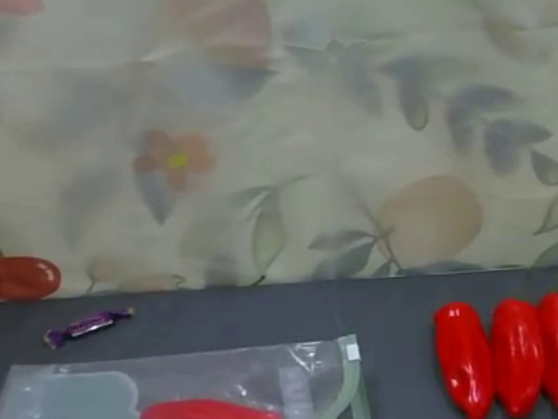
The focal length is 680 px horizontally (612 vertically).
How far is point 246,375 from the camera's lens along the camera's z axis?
0.595 metres

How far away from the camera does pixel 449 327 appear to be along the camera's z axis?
0.629 m

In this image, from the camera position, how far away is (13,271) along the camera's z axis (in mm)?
702

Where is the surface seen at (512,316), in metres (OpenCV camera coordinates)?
(0.211, 0.107, 0.628)

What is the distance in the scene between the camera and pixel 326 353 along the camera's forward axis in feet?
1.901

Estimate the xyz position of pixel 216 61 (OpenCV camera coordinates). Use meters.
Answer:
(-0.051, -0.133, 0.550)

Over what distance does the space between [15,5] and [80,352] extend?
0.360m

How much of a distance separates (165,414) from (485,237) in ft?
1.209

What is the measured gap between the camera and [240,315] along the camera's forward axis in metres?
0.691

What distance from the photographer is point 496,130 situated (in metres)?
0.619

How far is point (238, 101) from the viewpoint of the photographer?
0.577 metres

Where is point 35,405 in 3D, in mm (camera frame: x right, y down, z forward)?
(-215, 192, 602)

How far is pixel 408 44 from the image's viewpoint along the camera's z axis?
1.823 feet

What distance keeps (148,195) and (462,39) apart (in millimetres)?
314

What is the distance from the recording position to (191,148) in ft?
1.955
